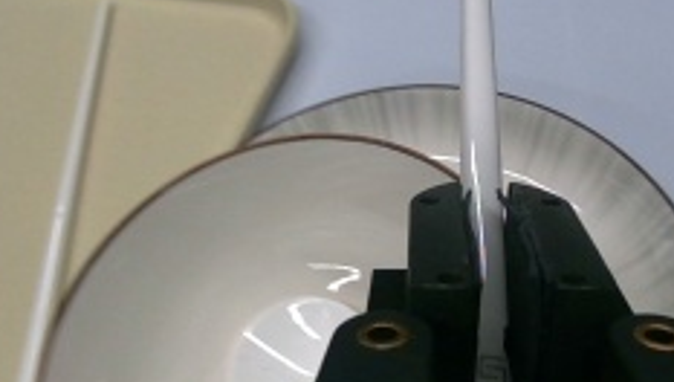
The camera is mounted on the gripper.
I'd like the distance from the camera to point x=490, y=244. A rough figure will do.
0.12 m
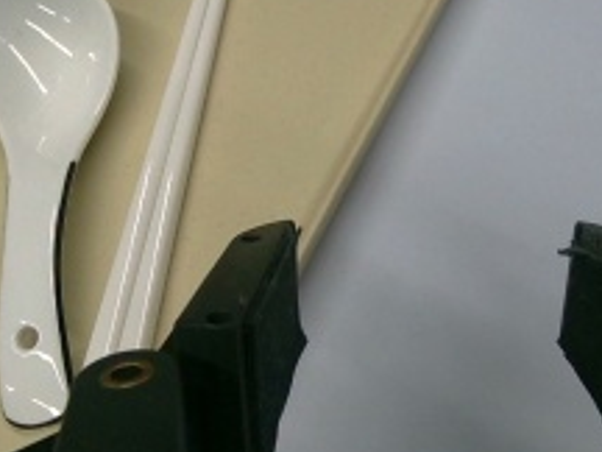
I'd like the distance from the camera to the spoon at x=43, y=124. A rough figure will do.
0.23 m
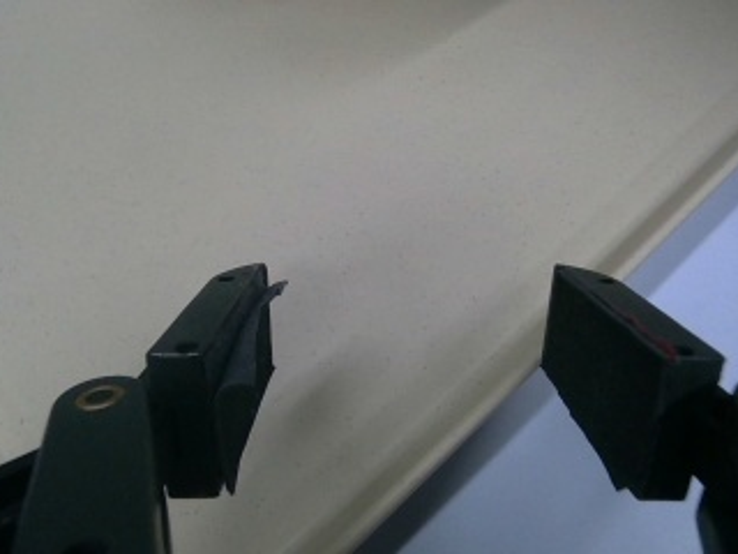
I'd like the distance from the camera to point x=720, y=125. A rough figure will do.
0.22 m
